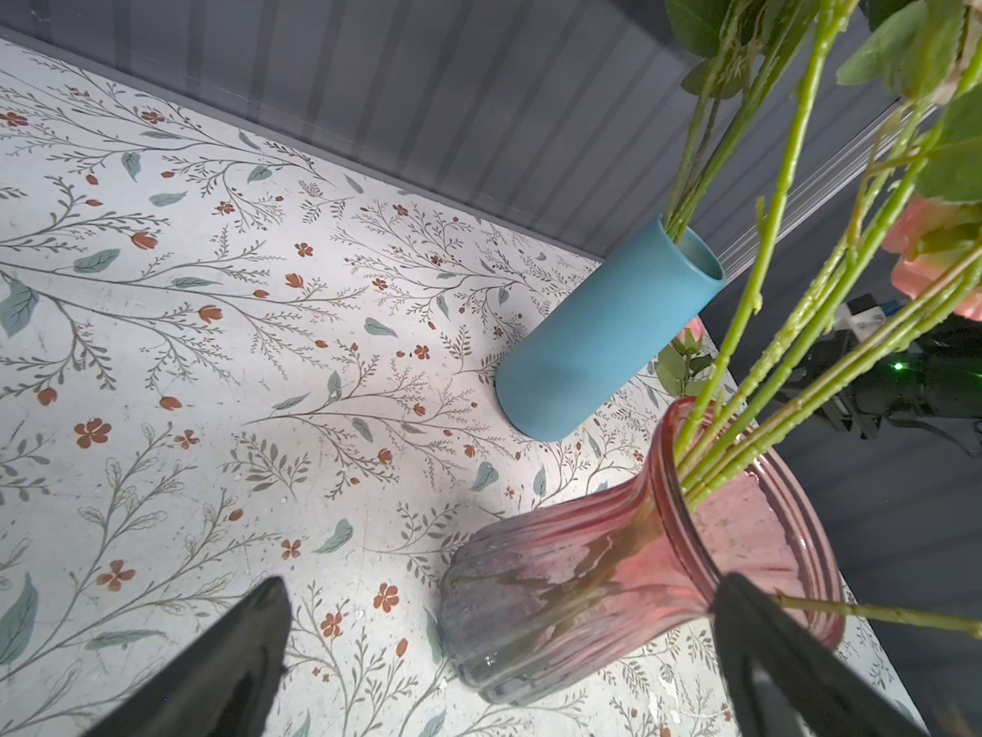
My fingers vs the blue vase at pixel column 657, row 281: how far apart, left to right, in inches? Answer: right: 4.4 in
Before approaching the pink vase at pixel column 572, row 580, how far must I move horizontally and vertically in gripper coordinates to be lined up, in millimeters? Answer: right: 36 mm, down: 108 mm
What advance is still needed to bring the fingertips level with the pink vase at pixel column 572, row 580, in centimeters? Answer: about 8.4 cm
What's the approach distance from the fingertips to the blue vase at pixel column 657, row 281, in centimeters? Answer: about 23.5 cm
